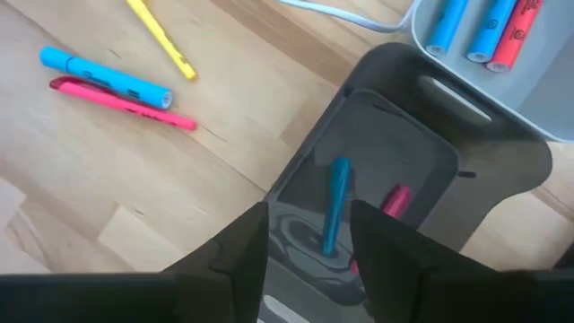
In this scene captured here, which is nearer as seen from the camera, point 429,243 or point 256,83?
point 429,243

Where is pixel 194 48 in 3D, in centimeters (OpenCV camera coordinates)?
(-8.3, -10.6, 26.6)

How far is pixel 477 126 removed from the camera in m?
0.211

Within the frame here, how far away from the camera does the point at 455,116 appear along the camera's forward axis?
0.215 m

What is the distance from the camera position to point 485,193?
21.5 cm

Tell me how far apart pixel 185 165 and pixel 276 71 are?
12.1 centimetres

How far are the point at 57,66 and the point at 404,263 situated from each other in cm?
31.8

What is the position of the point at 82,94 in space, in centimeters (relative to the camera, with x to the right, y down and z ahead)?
(-18.2, -6.2, 26.0)

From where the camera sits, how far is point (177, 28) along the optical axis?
267mm

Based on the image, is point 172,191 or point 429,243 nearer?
point 429,243

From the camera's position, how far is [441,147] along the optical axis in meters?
0.258

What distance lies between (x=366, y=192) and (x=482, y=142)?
0.322 feet

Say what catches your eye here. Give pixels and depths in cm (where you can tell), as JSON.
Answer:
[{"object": "pink marker", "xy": [121, 102], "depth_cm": 25.9}, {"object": "light blue marker", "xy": [106, 76], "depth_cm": 25.3}, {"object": "dark grey plastic bin", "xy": [502, 157], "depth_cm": 20.8}, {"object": "clear grey tray", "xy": [422, 38]}]

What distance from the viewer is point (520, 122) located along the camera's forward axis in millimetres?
179

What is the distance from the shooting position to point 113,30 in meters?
0.269

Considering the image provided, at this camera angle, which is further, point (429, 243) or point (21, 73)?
point (21, 73)

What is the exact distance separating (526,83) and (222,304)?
317 mm

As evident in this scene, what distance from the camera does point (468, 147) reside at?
0.244 m
